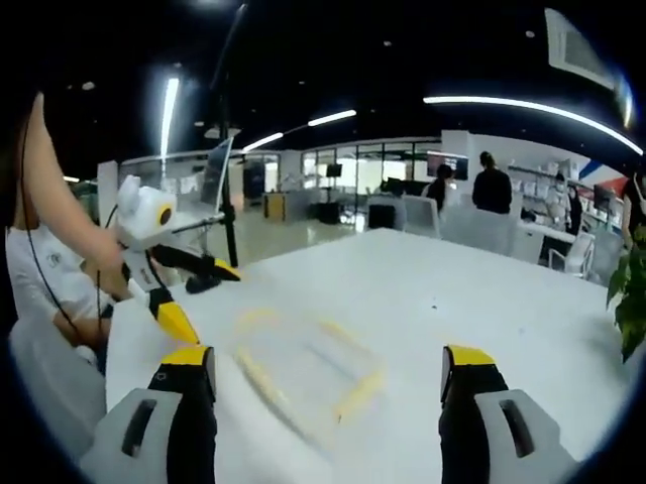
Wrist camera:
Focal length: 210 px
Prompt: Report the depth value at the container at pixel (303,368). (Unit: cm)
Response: 26.1 cm.

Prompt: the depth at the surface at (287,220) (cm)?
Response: 472.6 cm.

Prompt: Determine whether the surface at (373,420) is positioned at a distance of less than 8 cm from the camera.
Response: No.

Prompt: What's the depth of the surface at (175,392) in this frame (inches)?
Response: 2.0 in.

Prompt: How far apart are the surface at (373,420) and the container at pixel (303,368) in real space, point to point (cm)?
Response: 12.3 cm.

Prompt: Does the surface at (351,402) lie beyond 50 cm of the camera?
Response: No.

